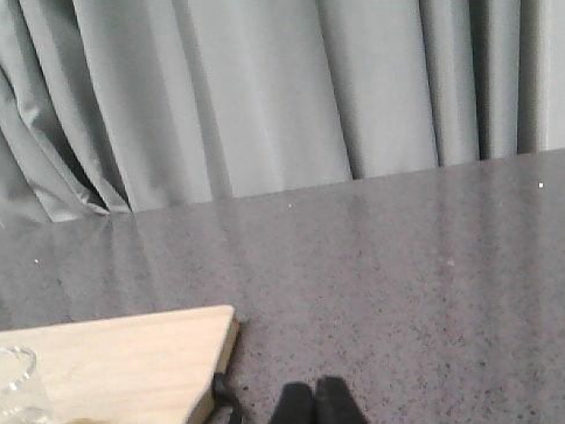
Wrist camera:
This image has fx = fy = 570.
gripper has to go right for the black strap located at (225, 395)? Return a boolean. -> False
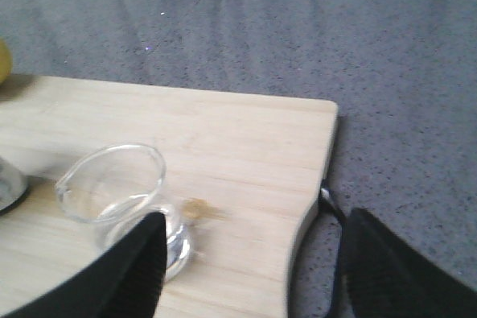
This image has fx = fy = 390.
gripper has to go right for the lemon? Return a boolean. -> False
